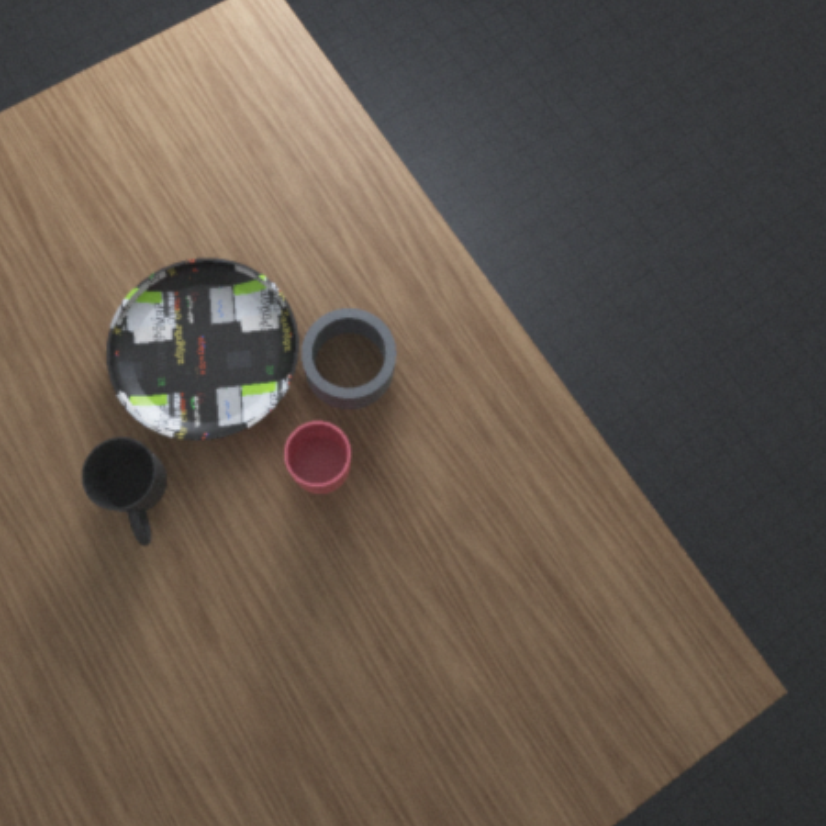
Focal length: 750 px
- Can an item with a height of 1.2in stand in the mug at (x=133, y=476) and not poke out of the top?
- yes
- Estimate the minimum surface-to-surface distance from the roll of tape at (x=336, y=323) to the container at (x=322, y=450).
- about 1.2in
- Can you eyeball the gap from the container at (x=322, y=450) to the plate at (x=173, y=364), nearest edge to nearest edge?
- about 1.6in
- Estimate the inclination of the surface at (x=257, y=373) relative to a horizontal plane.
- about 0°
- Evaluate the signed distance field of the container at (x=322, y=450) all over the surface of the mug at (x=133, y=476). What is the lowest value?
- about 4.9in
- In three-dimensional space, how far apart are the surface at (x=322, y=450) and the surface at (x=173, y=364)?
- about 7.3in
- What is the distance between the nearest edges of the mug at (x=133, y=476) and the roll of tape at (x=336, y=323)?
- about 6.7in
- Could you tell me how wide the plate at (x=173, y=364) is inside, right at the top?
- about 7.7in
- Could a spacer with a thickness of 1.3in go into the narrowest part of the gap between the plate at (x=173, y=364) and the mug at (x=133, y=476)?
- no
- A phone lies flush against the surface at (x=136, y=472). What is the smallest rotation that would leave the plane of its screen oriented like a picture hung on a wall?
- about 90°
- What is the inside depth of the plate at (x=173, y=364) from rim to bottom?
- about 0.8in
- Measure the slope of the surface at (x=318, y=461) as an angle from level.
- about 0°
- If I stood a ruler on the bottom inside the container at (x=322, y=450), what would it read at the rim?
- about 2.4in
